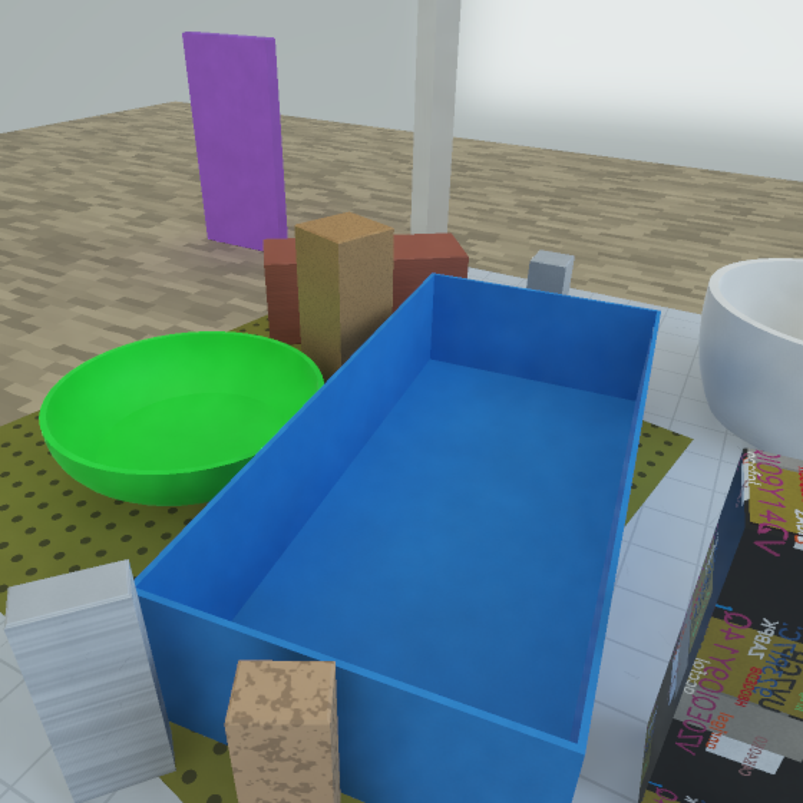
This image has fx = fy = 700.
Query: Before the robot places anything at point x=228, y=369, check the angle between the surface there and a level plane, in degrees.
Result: about 54 degrees
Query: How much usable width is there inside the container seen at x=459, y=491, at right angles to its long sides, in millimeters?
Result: about 128 mm
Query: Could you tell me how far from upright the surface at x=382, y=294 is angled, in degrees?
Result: about 0 degrees
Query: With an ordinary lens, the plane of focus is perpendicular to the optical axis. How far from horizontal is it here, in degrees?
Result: about 58 degrees
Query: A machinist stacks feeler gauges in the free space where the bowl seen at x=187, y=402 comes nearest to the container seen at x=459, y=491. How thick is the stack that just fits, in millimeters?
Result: about 9 mm
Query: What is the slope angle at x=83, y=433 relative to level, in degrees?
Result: about 45 degrees
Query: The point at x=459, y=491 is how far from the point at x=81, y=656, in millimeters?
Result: about 192 mm
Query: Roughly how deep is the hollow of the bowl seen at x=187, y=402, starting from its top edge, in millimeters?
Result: about 30 mm
